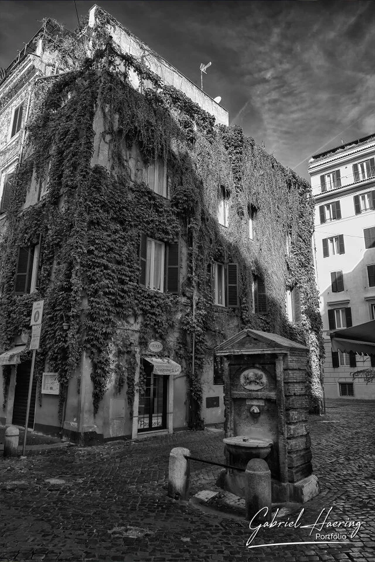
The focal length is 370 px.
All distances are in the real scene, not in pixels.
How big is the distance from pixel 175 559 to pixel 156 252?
9.77 m

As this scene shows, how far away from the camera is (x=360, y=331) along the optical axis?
881 cm

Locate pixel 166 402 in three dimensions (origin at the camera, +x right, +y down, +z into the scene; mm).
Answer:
(-676, 3840, 11641)

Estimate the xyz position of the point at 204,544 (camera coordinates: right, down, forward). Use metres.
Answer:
(0.19, 2.85, 3.99)

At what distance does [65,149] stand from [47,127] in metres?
2.83

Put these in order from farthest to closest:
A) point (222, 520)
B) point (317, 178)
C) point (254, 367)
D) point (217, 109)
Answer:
point (317, 178) → point (217, 109) → point (254, 367) → point (222, 520)

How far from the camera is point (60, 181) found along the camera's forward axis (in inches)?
472

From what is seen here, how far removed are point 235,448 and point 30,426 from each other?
8374 millimetres

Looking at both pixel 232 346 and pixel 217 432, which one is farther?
pixel 217 432

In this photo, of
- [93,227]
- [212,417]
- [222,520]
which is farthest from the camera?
[212,417]

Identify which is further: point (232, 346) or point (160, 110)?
point (160, 110)

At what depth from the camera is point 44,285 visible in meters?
11.5

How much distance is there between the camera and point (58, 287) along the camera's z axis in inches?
414

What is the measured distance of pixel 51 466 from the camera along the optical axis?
709 centimetres

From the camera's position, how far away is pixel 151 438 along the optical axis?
34.4 ft

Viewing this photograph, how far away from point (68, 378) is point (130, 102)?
904 cm

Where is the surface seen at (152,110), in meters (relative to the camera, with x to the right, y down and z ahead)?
(-1.27, -6.12, 13.21)

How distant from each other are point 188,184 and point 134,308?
5500mm

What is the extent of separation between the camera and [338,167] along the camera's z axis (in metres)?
30.5

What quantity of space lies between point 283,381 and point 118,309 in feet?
19.4

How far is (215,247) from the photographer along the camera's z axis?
568 inches

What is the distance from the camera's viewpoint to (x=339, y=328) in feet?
90.1

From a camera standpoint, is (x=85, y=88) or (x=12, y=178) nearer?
(x=85, y=88)
